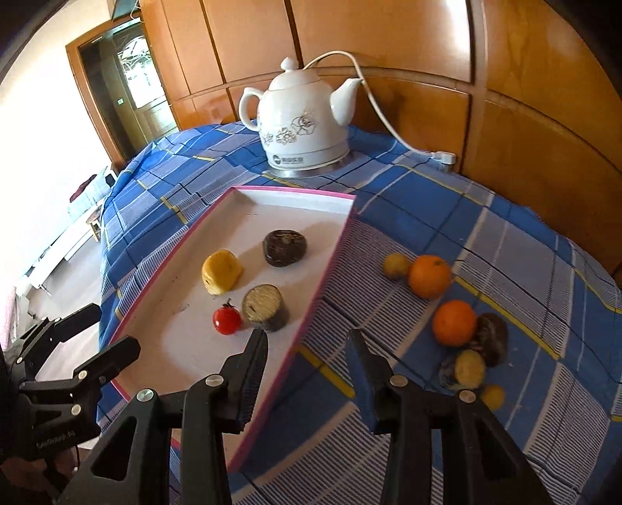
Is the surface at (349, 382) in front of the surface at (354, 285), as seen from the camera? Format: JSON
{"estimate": true}
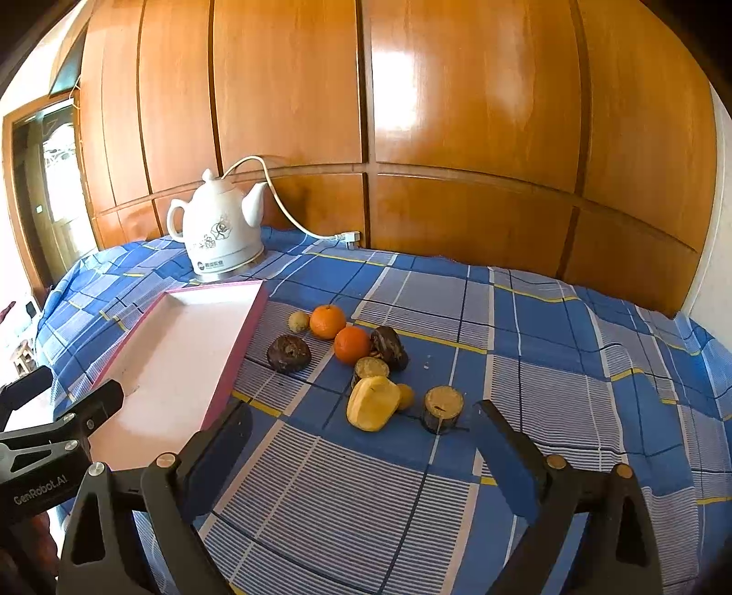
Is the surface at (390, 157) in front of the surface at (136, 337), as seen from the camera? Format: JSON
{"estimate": false}
